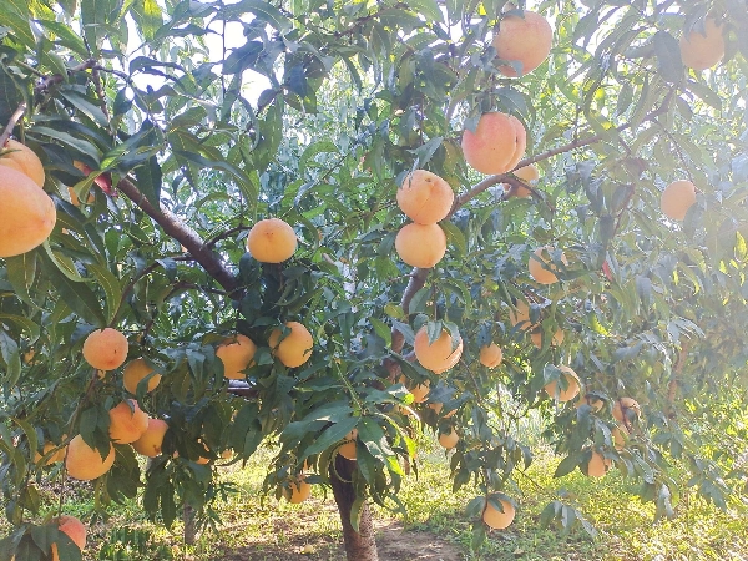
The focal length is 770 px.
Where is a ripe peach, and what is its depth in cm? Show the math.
Position in the image: (522, 41)
Opposite edges: (504, 72), (539, 14)
Size in the image = √((539 - 504)² + (72 - 14)²) = 68 px
Real size ≈ 8.3 cm
Depth = focal length × real size / size in the image = 770 × 8.3 / 68 = 94.0 cm
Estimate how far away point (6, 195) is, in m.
0.63
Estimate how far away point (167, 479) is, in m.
1.21
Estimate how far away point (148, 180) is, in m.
0.88
